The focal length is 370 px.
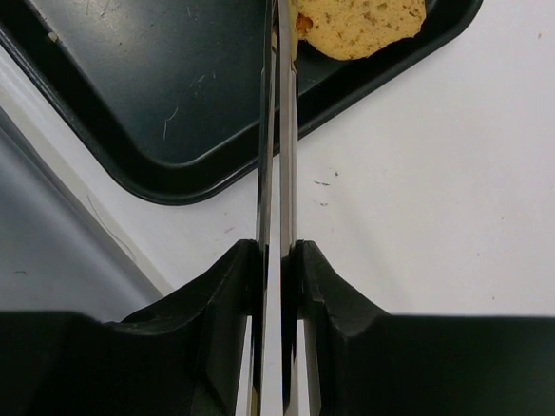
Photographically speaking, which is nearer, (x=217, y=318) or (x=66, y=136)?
(x=217, y=318)

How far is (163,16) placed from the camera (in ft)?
0.61

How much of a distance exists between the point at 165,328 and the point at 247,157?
0.15 metres

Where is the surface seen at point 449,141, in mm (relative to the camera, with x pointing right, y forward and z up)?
(123, 262, 47)

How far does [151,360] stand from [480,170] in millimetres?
291

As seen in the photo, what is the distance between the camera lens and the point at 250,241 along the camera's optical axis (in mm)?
144

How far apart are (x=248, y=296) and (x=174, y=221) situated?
0.341ft

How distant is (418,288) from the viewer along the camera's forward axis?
0.30 meters

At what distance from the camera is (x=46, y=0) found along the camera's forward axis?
0.17 metres

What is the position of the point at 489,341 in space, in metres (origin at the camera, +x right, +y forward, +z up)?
(0.018, 0.032, -0.012)

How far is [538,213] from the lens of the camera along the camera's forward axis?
313mm

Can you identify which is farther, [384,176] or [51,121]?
[384,176]

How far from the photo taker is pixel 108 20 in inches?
7.09

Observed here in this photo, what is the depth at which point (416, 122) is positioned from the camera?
0.817 ft

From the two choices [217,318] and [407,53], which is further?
[407,53]

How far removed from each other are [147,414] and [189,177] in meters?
0.16

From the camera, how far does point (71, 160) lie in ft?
0.65
